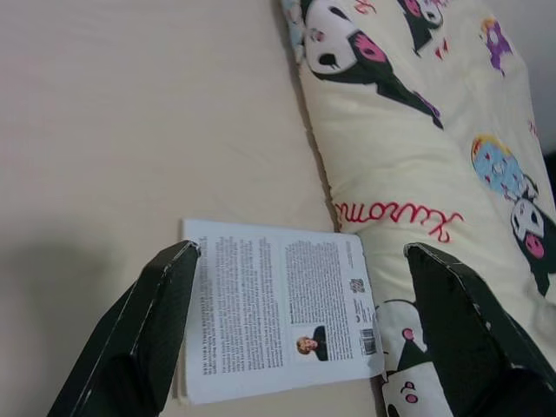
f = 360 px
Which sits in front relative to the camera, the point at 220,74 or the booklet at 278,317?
The booklet at 278,317

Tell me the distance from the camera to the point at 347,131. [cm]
40.0 centimetres

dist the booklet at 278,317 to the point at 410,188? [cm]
19.2 centimetres

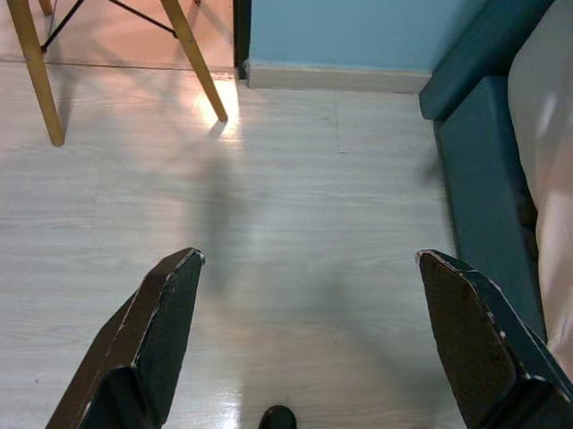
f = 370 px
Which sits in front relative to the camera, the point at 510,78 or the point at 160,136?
The point at 510,78

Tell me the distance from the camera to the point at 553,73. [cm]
54.9 centimetres

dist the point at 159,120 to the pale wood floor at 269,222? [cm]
37.3 centimetres

